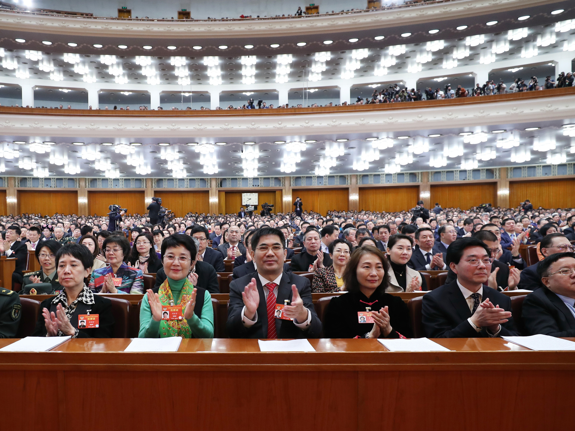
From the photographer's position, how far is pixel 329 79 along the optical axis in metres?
21.0

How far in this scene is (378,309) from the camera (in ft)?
7.01

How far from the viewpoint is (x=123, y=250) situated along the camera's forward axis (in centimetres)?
342

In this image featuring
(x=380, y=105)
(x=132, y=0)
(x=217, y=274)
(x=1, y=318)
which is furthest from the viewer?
(x=132, y=0)

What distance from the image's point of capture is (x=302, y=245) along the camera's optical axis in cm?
690

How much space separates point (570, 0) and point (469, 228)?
12889 mm

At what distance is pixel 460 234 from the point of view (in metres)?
7.54

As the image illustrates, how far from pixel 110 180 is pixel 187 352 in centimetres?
2646

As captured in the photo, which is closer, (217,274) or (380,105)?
(217,274)

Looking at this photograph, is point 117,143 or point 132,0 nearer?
point 117,143

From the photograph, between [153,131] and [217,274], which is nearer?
[217,274]

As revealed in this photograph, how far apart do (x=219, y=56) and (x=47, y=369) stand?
19489 millimetres

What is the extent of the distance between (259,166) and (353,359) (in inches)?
792

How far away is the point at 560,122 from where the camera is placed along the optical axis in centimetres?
1238

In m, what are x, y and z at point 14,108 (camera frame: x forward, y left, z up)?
(12.49, 10.35, 4.07)

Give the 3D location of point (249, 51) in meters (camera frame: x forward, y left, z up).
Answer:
(17.59, 2.00, 8.50)

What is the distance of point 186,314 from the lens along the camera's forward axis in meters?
1.83

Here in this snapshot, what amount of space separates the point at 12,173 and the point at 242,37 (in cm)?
1760

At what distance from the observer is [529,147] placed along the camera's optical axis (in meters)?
16.6

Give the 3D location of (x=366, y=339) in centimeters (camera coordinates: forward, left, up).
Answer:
(165, -38, -60)

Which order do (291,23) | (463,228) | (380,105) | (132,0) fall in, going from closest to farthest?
1. (463,228)
2. (380,105)
3. (291,23)
4. (132,0)

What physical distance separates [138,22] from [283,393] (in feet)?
61.8

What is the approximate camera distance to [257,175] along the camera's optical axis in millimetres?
25161
